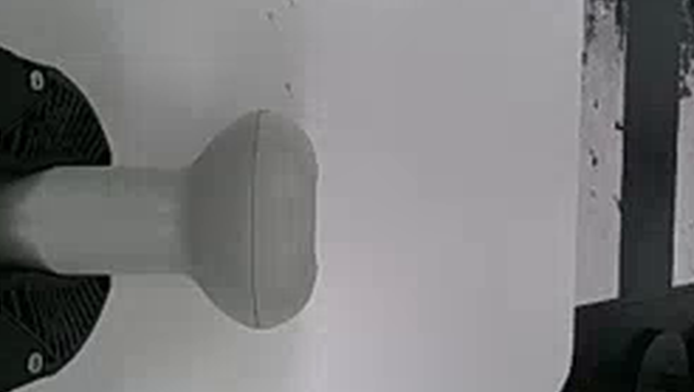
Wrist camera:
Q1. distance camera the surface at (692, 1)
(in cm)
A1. about 209.2 centimeters

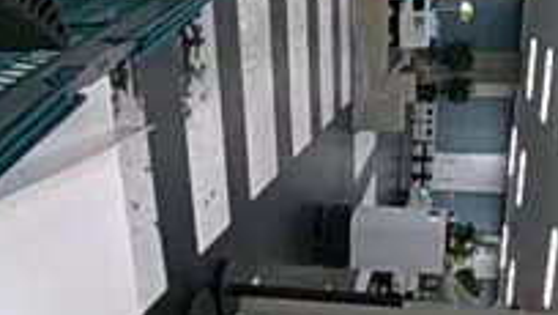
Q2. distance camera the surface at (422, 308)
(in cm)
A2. about 304.2 centimeters

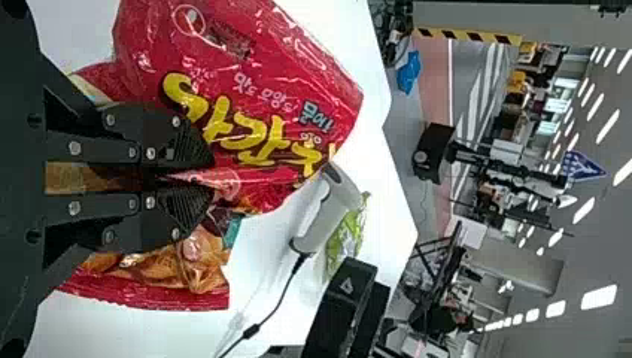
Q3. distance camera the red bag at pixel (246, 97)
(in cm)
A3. about 20.0 centimeters

